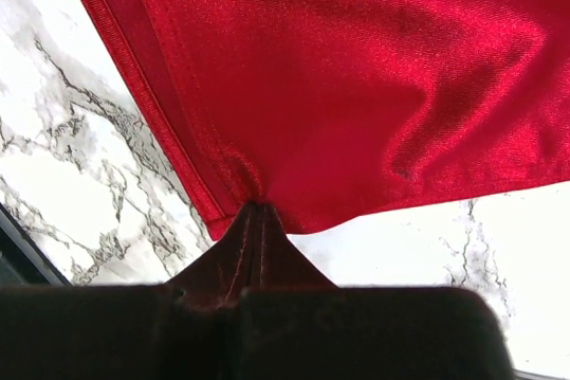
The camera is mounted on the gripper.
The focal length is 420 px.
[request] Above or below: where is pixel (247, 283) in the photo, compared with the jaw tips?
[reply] below
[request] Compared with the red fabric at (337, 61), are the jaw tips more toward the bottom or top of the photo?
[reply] bottom
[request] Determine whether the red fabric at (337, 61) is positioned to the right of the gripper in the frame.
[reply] yes
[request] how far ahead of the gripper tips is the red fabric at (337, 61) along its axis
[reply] 3.4 centimetres
